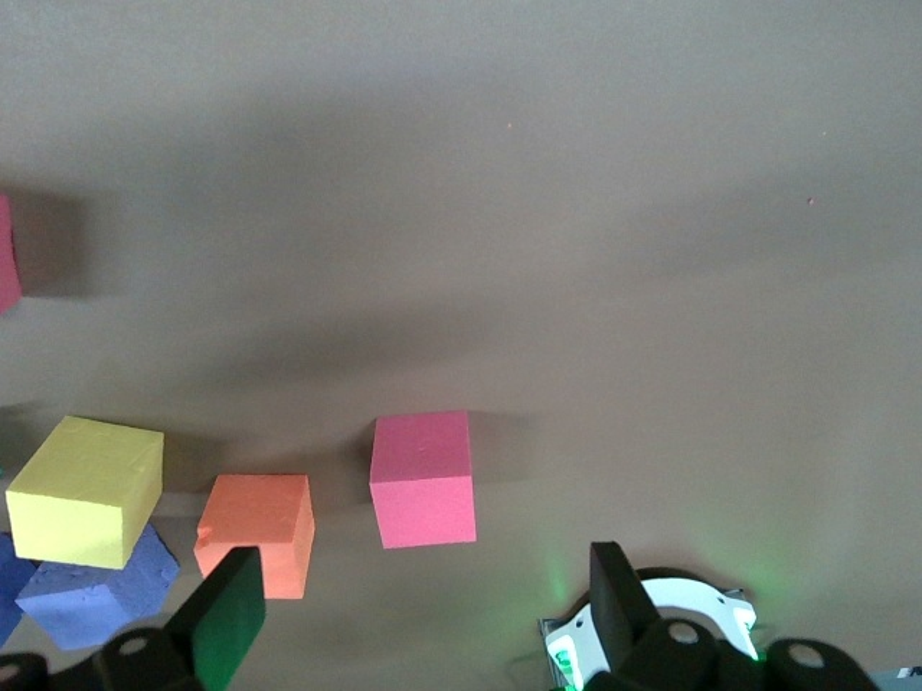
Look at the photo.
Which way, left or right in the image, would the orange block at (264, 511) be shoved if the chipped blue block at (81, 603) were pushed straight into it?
right
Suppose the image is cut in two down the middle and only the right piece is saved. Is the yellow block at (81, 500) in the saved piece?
no
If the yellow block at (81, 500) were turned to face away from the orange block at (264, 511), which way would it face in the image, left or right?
left
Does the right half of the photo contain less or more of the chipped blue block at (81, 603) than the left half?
less
